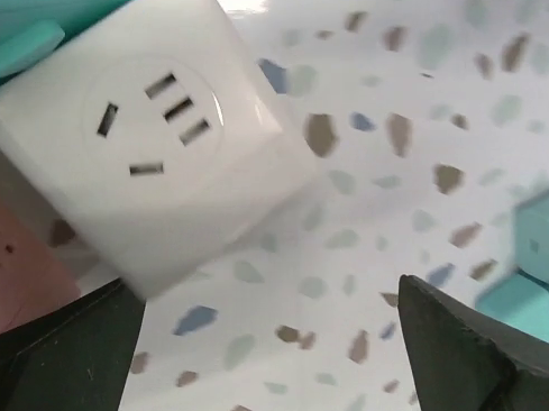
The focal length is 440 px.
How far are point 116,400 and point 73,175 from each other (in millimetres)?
67

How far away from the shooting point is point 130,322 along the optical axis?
137 mm

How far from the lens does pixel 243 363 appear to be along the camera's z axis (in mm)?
208

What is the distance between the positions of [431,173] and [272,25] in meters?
0.107

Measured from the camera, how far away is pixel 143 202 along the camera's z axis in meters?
0.105

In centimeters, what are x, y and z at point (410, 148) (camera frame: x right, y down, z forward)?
(6.4, -2.7, 20.5)

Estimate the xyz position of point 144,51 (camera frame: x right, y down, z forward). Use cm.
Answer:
(-2.9, -3.4, 9.7)

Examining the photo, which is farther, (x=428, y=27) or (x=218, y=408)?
(x=218, y=408)

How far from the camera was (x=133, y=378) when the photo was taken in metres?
0.190

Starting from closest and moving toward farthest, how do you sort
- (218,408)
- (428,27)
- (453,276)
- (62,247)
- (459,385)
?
(459,385), (62,247), (428,27), (218,408), (453,276)

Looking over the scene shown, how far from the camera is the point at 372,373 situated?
0.243m

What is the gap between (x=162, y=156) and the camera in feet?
0.340

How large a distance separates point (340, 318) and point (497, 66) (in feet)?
0.482

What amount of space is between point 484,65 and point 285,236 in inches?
4.96

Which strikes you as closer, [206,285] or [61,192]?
[61,192]

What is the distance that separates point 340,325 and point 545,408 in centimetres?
16.4

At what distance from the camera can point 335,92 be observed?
0.599 feet

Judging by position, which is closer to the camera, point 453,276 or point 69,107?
point 69,107

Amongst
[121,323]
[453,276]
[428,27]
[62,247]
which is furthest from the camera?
[453,276]

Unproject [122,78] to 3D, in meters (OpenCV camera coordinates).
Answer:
(-0.033, -0.028, 0.097)

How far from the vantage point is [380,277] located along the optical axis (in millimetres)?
223

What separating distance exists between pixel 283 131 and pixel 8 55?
0.060 m

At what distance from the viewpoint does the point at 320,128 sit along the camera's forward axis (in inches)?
7.29
